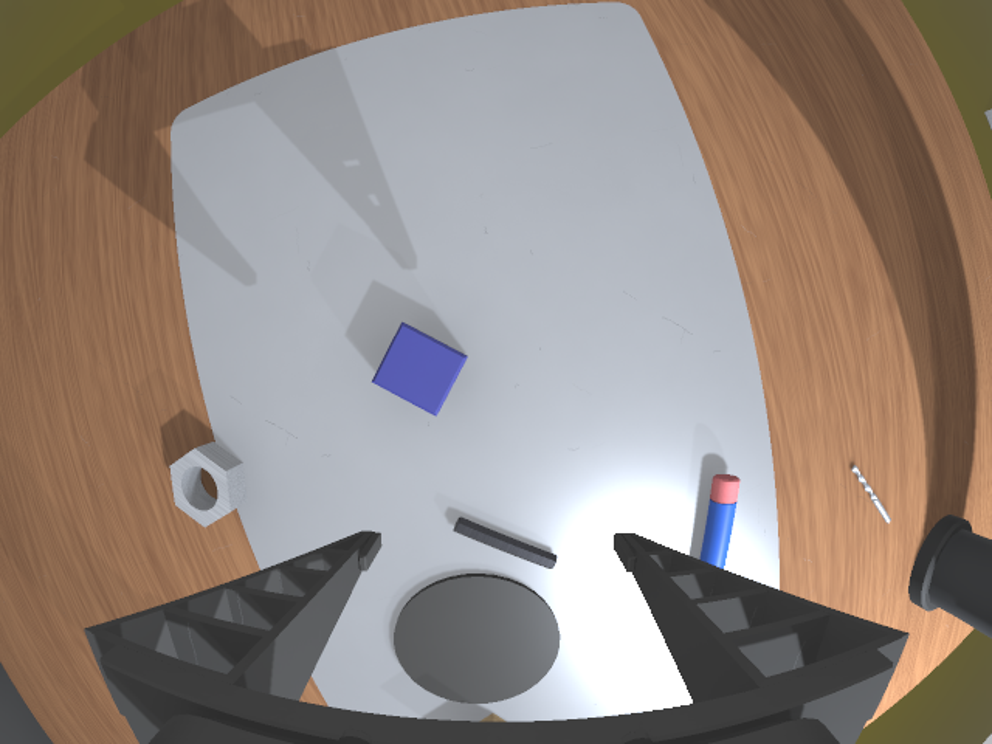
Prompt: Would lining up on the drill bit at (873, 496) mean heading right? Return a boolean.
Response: true

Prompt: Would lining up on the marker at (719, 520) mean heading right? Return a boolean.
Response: true

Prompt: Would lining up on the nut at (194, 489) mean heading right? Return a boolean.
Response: false

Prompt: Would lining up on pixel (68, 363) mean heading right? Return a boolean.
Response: false

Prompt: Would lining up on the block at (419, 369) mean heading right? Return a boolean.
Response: false

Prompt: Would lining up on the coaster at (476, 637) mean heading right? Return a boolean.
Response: false

